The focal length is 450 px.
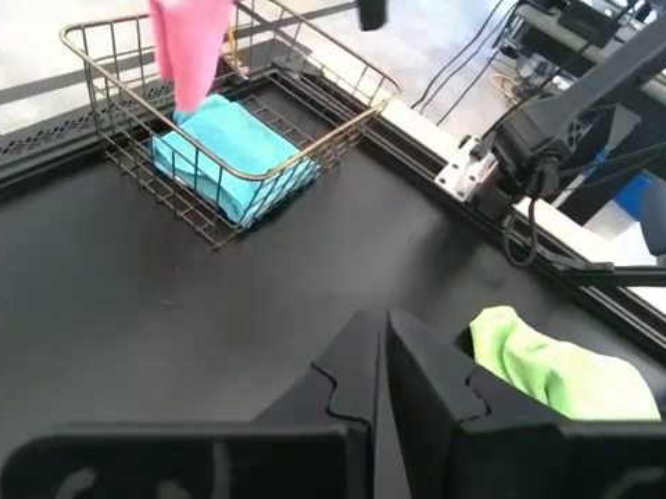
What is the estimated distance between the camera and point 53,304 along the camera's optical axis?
0.356m

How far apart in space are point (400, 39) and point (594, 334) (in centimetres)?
303.7

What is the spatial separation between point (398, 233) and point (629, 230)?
246.4cm

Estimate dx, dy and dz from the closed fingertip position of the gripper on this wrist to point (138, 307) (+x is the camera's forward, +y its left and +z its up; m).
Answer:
(0.268, 0.175, -0.028)

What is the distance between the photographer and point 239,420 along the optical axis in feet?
1.135

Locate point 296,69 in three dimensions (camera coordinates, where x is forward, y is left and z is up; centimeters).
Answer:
(67.9, 5.5, 27.1)

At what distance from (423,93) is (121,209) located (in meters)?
2.582

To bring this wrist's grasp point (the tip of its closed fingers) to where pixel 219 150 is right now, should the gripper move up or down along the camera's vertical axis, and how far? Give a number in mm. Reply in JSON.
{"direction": "up", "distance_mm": 126}

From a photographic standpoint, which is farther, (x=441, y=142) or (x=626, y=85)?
(x=441, y=142)

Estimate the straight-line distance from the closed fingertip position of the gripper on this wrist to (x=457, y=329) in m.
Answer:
0.400

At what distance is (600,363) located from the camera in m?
0.485

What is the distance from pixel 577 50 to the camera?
0.989m

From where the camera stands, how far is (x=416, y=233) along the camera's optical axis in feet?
1.848

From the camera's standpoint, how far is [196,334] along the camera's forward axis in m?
0.379

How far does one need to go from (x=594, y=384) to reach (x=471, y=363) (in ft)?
1.501

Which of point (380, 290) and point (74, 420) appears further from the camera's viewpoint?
point (380, 290)

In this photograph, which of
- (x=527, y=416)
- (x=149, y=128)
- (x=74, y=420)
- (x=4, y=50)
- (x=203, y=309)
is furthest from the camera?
(x=4, y=50)

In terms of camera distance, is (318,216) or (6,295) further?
(318,216)

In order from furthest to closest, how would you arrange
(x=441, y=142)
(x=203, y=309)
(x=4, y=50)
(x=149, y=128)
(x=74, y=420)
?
(x=4, y=50), (x=441, y=142), (x=149, y=128), (x=203, y=309), (x=74, y=420)

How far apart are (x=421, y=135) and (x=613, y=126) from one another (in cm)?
63.8

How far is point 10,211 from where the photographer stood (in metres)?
0.394

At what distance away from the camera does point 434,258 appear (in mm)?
546

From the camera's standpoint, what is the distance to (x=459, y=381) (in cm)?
6.8

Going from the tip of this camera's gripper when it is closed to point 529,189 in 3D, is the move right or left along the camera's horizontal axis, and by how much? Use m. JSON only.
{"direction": "right", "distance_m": 0.233}

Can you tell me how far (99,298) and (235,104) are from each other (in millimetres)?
278

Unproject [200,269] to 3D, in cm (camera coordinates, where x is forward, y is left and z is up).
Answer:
(42.2, 12.4, -1.9)

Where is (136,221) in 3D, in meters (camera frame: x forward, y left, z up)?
(0.433, 0.188, 0.027)
